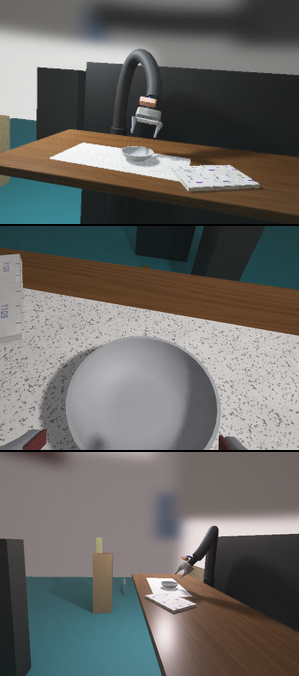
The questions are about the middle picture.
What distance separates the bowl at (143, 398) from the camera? 205 mm.
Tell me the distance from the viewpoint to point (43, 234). 2242 mm.
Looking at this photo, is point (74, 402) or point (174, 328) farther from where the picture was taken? Point (174, 328).
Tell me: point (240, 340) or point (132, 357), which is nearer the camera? Point (132, 357).
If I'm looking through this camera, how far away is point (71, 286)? 304 mm.
